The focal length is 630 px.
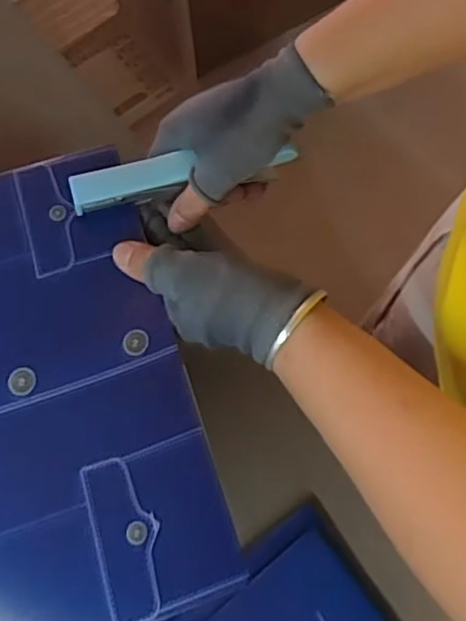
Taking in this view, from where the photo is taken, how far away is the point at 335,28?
368 millimetres

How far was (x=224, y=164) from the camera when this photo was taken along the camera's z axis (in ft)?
1.272

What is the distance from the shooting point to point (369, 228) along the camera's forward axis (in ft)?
4.131

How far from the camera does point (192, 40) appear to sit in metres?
1.284

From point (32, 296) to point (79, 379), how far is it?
0.063m

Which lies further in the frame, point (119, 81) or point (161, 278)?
point (119, 81)

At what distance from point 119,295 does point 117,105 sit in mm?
1135

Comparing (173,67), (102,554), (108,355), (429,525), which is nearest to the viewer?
(429,525)

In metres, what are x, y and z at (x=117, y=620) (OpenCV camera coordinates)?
(-0.058, 0.150, 0.337)

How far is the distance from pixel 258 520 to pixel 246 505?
13 mm

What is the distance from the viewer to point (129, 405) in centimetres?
37.7

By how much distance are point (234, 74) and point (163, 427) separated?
49.43 inches

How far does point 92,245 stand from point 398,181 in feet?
3.090

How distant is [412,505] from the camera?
310mm

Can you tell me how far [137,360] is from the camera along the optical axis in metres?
0.384

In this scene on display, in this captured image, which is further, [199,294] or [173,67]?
[173,67]

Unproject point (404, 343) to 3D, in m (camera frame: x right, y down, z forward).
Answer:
(0.203, 0.035, 0.766)

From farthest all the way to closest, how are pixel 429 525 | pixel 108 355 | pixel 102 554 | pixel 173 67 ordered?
1. pixel 173 67
2. pixel 108 355
3. pixel 102 554
4. pixel 429 525

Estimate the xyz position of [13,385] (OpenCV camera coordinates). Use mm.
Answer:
(-130, 42, 381)

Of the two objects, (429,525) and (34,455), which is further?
(34,455)

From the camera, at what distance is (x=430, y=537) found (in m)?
0.304

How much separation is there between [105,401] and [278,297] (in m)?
0.117

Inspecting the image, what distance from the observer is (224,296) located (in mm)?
368
